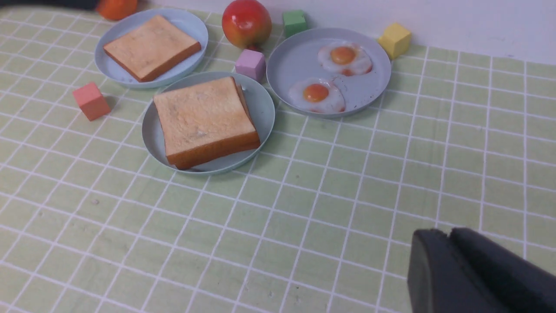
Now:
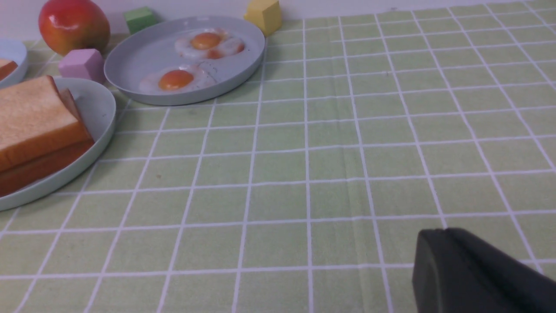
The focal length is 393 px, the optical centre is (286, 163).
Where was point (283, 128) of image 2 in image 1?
[387, 159]
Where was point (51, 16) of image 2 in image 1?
[233, 16]
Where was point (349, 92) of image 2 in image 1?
[445, 139]
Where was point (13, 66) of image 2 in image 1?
[198, 47]
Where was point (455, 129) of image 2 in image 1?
[514, 198]
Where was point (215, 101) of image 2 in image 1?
[341, 119]
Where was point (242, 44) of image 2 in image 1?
[371, 65]
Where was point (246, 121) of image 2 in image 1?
[362, 146]
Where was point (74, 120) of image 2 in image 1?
[252, 128]
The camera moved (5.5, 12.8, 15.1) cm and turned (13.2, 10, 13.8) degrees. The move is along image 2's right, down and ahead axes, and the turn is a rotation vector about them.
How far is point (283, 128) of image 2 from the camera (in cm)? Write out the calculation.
Same point in image 1: (387, 159)
Lens distortion: small
Corrected for the turn = (387, 159) rotated by (-13.2, -10, -13.8) degrees = (325, 233)
Disparity in y = 233 - 128 = 105 px
Pixels from centre = 233 - 163 = 70 px
Depth = (focal length * move down - pixels from centre * move ahead) / disparity = (393 * 12.8 - 70 * 15.1) / 105 = (5030.4 - 1057) / 105 = 3973.4 / 105 = 37.8 cm
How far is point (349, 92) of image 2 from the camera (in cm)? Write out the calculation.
Same point in image 1: (445, 139)
Lens distortion: small
Corrected for the turn = (445, 139) rotated by (-13.2, -10, -13.8) degrees = (371, 201)
Disparity in y = 201 - 92 = 109 px
Pixels from centre = 201 - 163 = 38 px
Depth = (focal length * move down - pixels from centre * move ahead) / disparity = (393 * 12.8 - 38 * 15.1) / 109 = (5030.4 - 573.8) / 109 = 4456.6 / 109 = 40.9 cm
